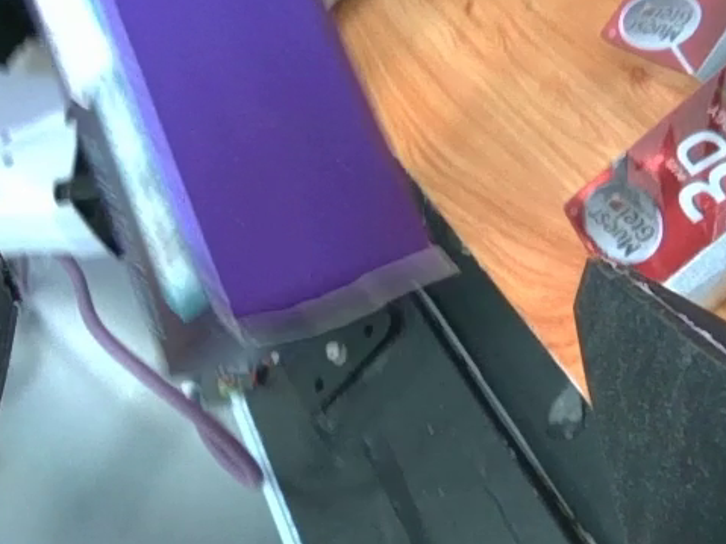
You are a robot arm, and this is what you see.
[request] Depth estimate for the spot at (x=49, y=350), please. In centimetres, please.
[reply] 76.2 cm
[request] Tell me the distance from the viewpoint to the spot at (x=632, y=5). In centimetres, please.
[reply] 40.8 cm
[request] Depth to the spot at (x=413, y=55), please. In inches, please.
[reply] 22.3 in
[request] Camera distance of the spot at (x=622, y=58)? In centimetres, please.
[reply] 45.5 cm
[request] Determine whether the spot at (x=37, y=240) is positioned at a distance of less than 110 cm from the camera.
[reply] Yep
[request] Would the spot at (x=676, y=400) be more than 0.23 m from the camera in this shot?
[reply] Nope
